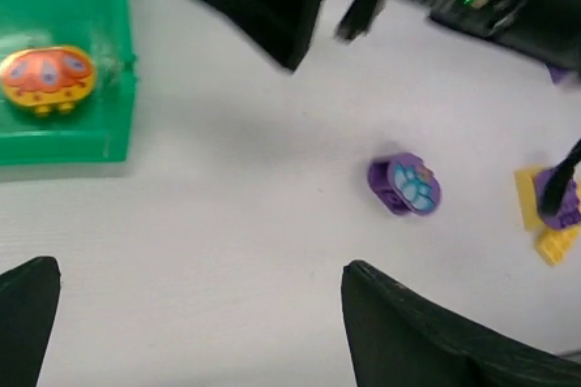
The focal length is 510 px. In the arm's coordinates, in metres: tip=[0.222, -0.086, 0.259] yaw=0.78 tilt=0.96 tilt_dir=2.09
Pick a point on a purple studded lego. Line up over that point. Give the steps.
Purple studded lego: pixel (405, 184)
Spot straight below the gripper: (94, 242)
Gap right in the image ≈ 0.255 m
Gap up in the image ≈ 0.049 m
Image right, in the arm's axes = (cos(yaw), sin(yaw)) = (cos(0.78), sin(0.78)) = (0.711, 0.703)
Image up, in the arm's axes = (-sin(yaw), cos(yaw)) = (-0.703, 0.711)
Move = gap right * image right + gap up * image up = 0.255 * (0.711, 0.703) + 0.049 * (-0.703, 0.711) = (0.147, 0.214) m
Goal = tip + move = (0.222, -0.086) + (0.147, 0.214) = (0.369, 0.128) m
Length of the move = sqrt(0.147^2 + 0.214^2) = 0.260 m
Already lined up (within 0.02 m)? 0.260 >= 0.02, so no
